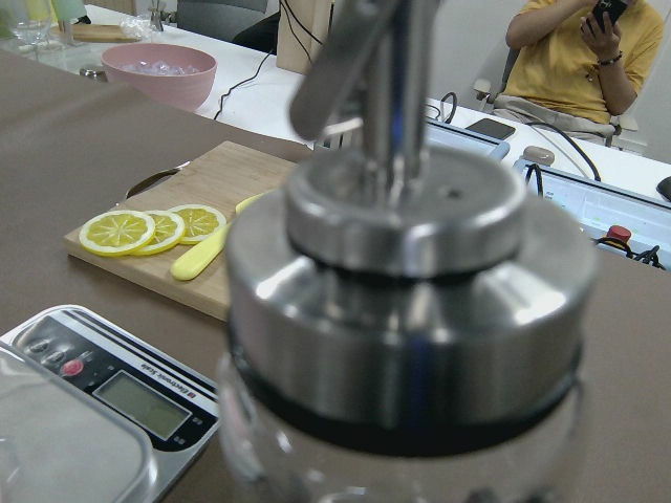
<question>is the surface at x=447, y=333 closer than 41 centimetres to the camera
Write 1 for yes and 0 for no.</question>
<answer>1</answer>
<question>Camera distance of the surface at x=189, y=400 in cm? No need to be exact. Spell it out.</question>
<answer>Twenty-eight centimetres.</answer>
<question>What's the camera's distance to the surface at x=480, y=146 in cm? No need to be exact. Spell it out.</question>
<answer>Ninety centimetres.</answer>
